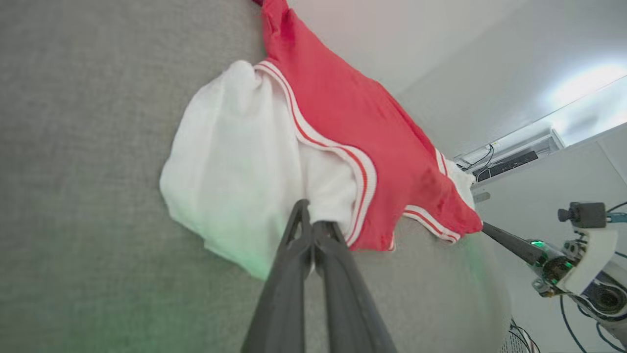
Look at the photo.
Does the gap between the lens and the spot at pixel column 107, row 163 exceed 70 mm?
yep
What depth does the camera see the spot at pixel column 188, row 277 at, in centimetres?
~11.9 cm
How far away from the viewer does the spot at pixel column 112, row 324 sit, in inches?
~3.7 in
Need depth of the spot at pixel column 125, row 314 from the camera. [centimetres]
~9.9 cm
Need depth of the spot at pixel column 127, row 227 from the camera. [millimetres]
~112 mm
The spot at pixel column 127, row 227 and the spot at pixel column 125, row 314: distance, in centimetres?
~3.8 cm
